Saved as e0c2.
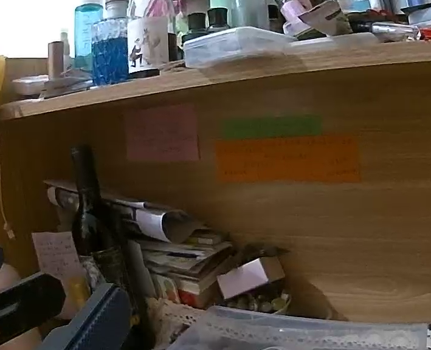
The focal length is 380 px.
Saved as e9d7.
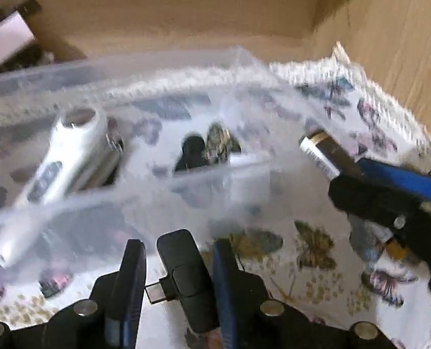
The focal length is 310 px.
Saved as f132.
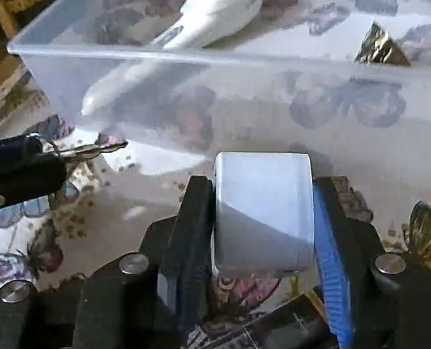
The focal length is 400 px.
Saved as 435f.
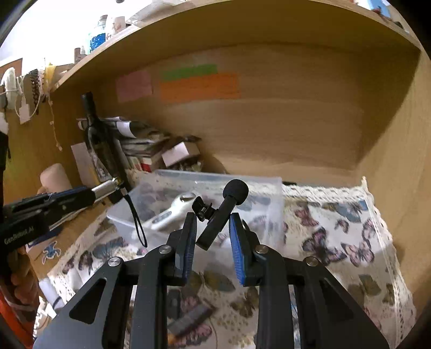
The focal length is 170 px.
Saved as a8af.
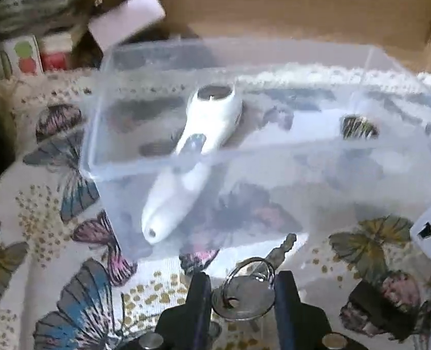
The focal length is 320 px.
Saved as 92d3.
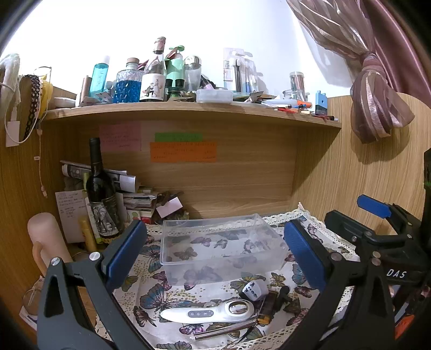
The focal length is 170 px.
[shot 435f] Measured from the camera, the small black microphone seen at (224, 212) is 5 in away.
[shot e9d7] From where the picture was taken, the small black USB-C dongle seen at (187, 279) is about 5 in away.
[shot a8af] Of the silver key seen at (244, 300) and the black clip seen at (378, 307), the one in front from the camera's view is the silver key.
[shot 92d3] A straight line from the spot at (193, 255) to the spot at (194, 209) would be 8 in long.
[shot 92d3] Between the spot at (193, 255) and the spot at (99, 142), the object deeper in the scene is the spot at (193, 255).
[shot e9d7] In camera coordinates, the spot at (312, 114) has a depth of 9 in.
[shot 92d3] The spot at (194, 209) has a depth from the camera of 21 in.
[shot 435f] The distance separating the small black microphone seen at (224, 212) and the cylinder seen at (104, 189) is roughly 5 in.
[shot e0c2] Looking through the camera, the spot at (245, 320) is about 17 in away.
